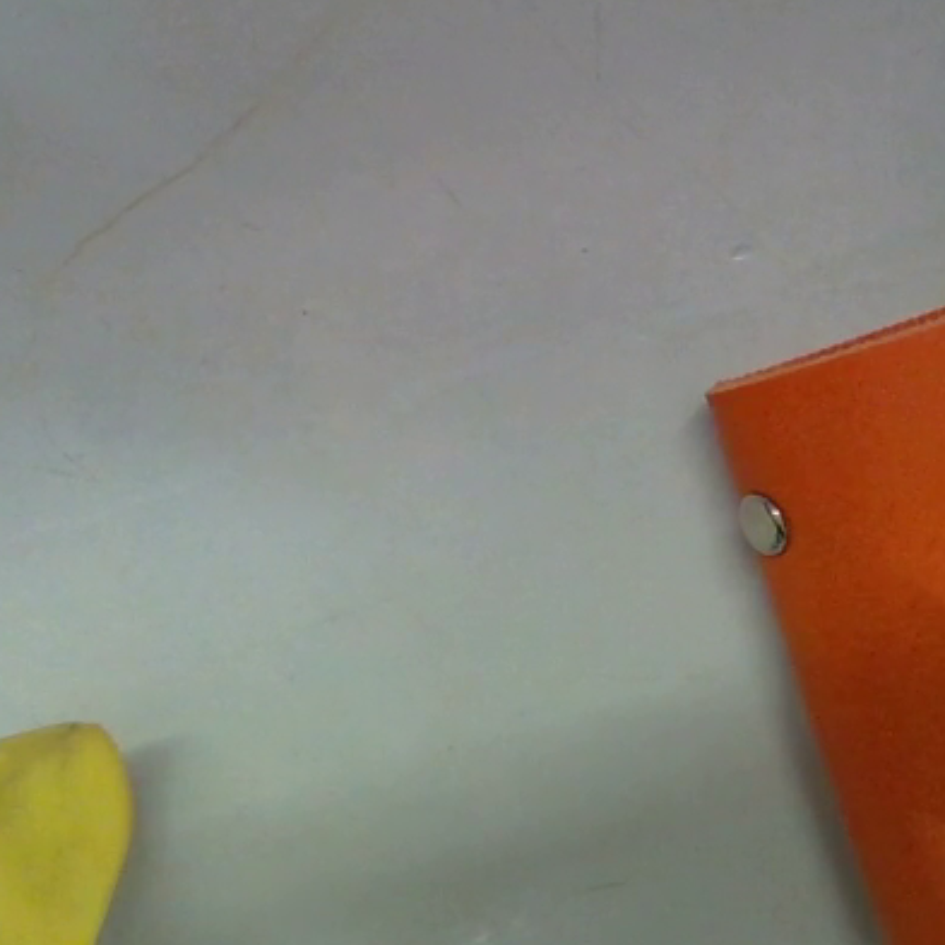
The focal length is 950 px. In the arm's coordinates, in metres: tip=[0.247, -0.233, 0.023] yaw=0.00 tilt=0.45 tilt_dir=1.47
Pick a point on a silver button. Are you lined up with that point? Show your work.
Silver button: at (763, 522)
Going straight down, the gripper lands at: (592, 742)
Error right in the picture ≈ 0.017 m
Error up in the picture ≈ 0.024 m
Picture right, in the arm's axes = (cos(yaw), sin(yaw)) = (cos(0.00), sin(0.00)) = (1.000, 0.000)
Picture up, in the arm's axes = (-sin(yaw), cos(yaw)) = (0.000, 1.000)
Move = error right × picture right + error up × picture up = 0.017 × (1.000, 0.000) + 0.024 × (0.000, 1.000) = (0.017, 0.024) m
New position = tip + move = (0.247, -0.233) + (0.017, 0.024) = (0.264, -0.209) m
Distance to move = √(0.017² + 0.024²) = 0.029 m
Lined up (within 0.02 m)? 0.029 ≥ 0.02, so no
